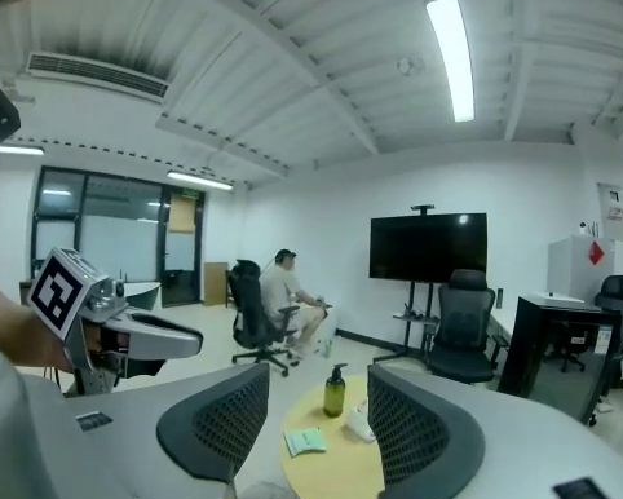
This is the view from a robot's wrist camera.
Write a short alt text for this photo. A wide-angle view of an office where a person in a dark cap sits near a wall.
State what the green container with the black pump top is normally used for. Dispensing liquid, such as soap
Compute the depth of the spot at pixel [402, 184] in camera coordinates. I'd estimate 4.87 meters.
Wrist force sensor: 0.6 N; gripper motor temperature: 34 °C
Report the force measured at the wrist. The wrist force sensor reads 0.6 N.
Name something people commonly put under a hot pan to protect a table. A trivet
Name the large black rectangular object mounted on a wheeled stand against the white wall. A TV or display screen
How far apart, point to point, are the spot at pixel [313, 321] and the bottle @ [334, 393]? Somewhere around 3.24 meters.
